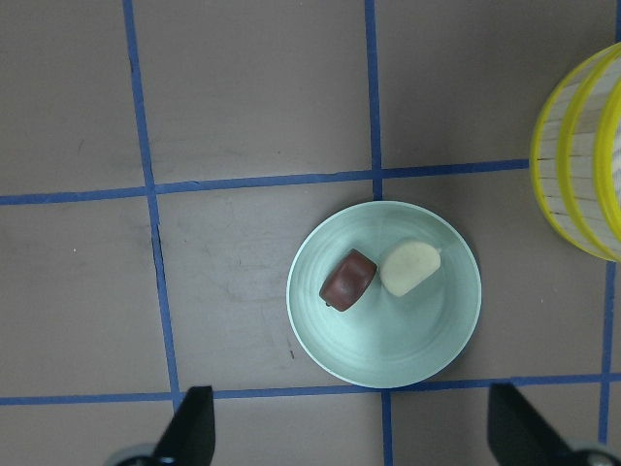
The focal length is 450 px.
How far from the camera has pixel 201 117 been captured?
46.2 centimetres

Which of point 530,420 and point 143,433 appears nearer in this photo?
point 530,420

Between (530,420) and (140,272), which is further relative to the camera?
(140,272)

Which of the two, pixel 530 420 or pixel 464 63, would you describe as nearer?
pixel 530 420

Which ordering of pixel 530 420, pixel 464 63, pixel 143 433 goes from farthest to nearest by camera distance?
pixel 143 433, pixel 464 63, pixel 530 420

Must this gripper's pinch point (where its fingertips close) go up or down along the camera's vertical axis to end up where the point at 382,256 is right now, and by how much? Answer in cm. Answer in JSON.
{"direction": "up", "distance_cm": 3.3}

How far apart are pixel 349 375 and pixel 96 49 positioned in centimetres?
42.6

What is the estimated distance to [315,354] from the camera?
18.59 inches

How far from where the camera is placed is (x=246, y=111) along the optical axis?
0.459 meters

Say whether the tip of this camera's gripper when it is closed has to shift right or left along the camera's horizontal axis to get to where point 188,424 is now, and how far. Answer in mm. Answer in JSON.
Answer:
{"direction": "left", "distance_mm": 46}

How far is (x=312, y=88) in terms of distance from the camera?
17.80 inches

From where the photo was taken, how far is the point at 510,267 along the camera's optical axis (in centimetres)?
47.2

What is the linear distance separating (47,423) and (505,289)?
54.7 cm

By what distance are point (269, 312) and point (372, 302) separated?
0.113 m

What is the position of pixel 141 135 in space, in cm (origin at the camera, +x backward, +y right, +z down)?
(-46.8, -18.1, -10.1)

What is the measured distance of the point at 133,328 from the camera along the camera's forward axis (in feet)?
1.653

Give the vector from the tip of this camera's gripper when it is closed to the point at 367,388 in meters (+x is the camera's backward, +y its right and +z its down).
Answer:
(-0.342, 0.047, 0.117)

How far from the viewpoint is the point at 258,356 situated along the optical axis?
1.648ft

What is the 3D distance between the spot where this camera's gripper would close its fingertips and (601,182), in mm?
287

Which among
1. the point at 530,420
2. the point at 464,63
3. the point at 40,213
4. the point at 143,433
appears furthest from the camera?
the point at 143,433

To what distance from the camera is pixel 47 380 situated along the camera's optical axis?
519 millimetres

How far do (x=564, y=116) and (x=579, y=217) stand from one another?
90mm

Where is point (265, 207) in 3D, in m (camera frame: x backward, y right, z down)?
(-0.474, -0.052, -0.026)

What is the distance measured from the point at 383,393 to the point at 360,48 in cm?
36.9

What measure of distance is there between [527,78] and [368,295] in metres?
0.270

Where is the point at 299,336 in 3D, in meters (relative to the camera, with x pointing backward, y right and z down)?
(-0.465, -0.016, 0.108)

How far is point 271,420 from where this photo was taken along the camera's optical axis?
1.687 feet
